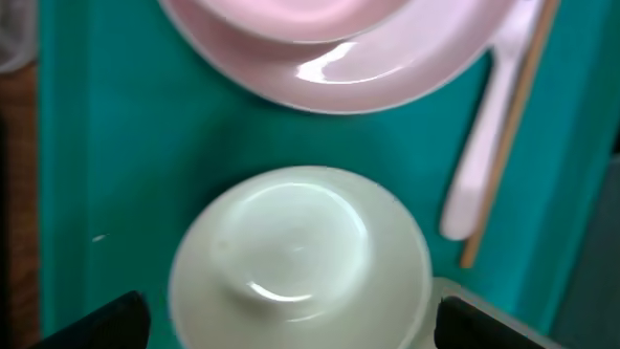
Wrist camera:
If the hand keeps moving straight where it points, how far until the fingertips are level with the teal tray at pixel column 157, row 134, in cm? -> ~10.0 centimetres
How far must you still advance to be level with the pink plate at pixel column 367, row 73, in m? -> ~0.116 metres
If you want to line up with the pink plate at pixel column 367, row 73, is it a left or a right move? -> Right
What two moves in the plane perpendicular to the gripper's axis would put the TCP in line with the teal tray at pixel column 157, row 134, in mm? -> Left: 70 millimetres / up: 20 millimetres
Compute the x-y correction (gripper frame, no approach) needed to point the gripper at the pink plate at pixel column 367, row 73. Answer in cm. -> Right: 3.9 centimetres / up: 4.8 centimetres
